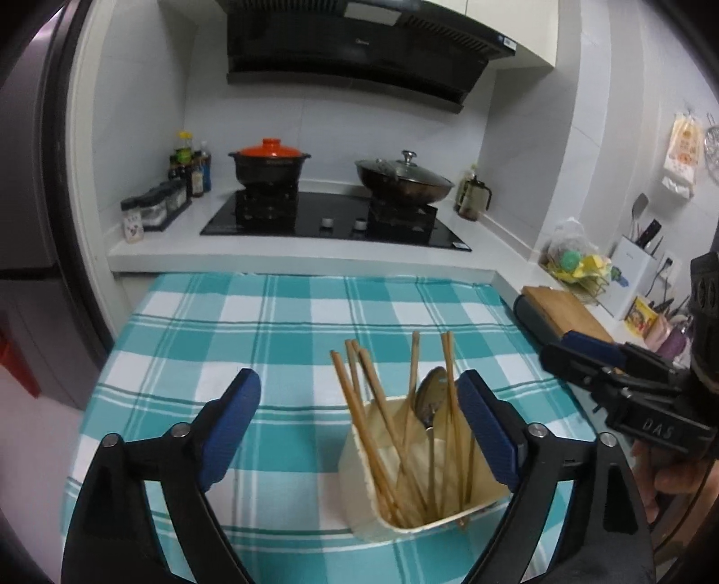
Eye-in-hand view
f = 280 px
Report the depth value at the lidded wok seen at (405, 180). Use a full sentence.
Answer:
The camera is separated from the lidded wok seen at (405, 180) by 27.5 inches.
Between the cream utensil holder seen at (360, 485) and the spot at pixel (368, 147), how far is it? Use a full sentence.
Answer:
The Euclidean distance from the spot at pixel (368, 147) to the cream utensil holder seen at (360, 485) measures 43.3 inches.
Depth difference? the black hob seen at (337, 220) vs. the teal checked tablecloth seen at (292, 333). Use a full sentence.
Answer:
The offset in depth of the black hob seen at (337, 220) relative to the teal checked tablecloth seen at (292, 333) is 12.0 inches.
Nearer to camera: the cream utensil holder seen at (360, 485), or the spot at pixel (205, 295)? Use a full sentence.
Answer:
When the cream utensil holder seen at (360, 485) and the spot at pixel (205, 295) are compared by distance to the camera, the closer is the cream utensil holder seen at (360, 485).
